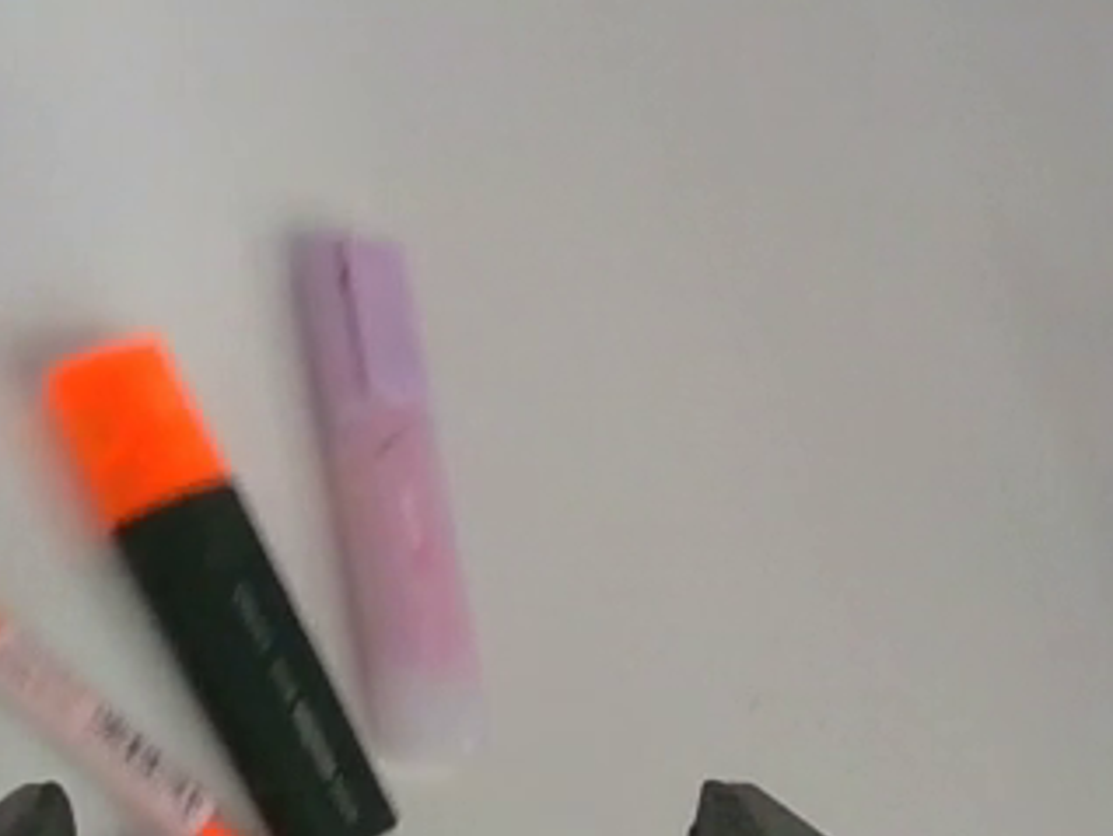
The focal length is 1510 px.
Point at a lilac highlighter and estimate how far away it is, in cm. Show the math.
Pixel: (351, 274)
Opposite edges: (349, 236), (434, 764)
Size in pixels = √((434 − 349)² + (764 − 236)²) = 535 px
True size ≈ 11.7 cm
Distance from the camera = focal length × true size ÷ size in pixels = 1510 × 11.7 ÷ 535 = 33.0 cm
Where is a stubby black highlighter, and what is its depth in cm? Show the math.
Pixel: (166, 501)
Opposite edges: (164, 628), (273, 574)
Size in pixels = √((273 − 164)² + (628 − 574)²) = 122 px
True size ≈ 2.3 cm
Distance from the camera = focal length × true size ÷ size in pixels = 1510 × 2.3 ÷ 122 = 28.5 cm
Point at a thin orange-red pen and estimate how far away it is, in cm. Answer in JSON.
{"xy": [12, 659], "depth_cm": 26.7}
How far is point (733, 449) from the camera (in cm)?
39.1
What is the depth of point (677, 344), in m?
0.395
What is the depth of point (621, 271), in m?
0.394
